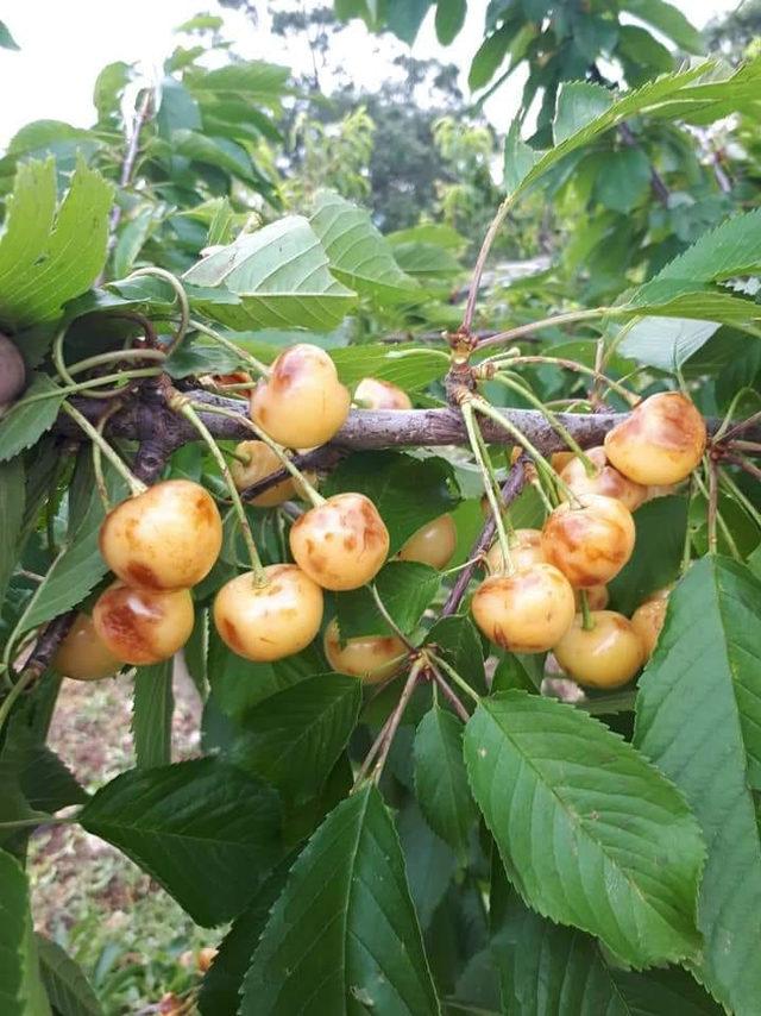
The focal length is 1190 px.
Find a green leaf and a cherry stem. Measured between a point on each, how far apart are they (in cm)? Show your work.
Green leaf: at (586, 827), depth ≈ 21.3 cm
Cherry stem: at (228, 481), depth ≈ 23.0 cm
Difference in the image plane ≈ 9.1 cm
Depth difference = 23.0 - 21.3 = 1.7 cm
Total distance = √(difference in the image plane² + depth difference²) = √(9.1² + 1.7²) = 9.3 cm
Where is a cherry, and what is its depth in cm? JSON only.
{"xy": [163, 537], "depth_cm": 21.4}
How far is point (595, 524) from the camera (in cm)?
23.2
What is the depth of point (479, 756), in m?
0.22
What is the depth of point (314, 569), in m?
0.23
